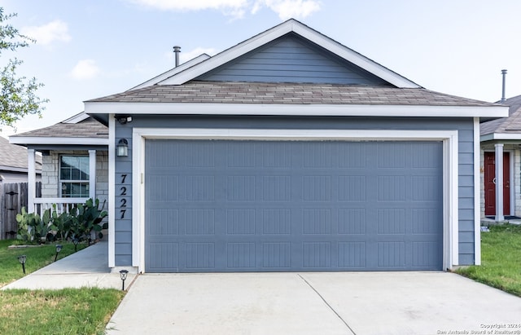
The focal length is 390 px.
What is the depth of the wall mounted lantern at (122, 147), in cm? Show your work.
Edge pixels: (122, 138), (122, 157)
True size ≈ 28.7 cm
Size in the image = 157 - 138 = 19 px
Distance from the camera = focal length × true size / size in the image = 390 × 28.7 / 19 = 589.1 cm
